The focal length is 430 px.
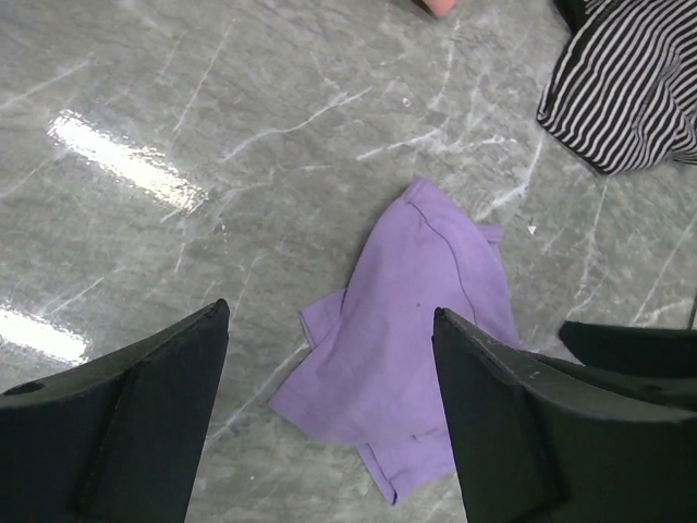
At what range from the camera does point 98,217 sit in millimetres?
259

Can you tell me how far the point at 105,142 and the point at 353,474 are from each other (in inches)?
11.84

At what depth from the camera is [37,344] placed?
24.9cm

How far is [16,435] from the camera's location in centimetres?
5.6

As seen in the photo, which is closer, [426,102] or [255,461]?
[255,461]

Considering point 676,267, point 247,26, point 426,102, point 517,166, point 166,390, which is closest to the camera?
point 166,390

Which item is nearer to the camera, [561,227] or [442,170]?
[442,170]

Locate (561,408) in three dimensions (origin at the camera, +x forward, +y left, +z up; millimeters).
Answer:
(64, -33, -22)

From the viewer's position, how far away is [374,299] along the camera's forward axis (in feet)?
1.020

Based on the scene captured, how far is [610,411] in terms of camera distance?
63 mm

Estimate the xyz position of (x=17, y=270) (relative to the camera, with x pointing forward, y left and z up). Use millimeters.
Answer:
(243, 190, -4)

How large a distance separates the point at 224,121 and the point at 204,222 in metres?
0.070

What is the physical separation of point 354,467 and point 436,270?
17.3 cm

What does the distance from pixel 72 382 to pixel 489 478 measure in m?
0.088

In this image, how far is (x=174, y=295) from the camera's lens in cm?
28.0

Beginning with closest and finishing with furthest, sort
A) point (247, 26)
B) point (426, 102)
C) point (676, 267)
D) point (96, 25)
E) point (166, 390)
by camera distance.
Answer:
point (166, 390)
point (96, 25)
point (247, 26)
point (426, 102)
point (676, 267)

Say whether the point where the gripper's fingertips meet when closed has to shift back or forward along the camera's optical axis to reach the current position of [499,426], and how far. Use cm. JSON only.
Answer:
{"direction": "back", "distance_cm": 6.3}

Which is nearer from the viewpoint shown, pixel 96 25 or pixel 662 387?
pixel 662 387

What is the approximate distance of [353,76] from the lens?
1.067 ft

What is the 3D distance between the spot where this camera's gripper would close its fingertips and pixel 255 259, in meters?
0.164

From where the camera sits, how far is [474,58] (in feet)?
1.222

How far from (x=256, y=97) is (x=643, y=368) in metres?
0.295

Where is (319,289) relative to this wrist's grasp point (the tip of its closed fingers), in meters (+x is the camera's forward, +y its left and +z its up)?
(0.173, 0.015, -0.001)

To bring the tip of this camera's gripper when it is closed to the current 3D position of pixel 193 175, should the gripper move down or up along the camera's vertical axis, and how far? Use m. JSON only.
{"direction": "up", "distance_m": 0.076}

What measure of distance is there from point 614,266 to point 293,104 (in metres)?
0.391

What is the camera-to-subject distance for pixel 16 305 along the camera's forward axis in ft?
0.800

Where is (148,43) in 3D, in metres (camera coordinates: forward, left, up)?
(0.265, 0.125, 0.139)
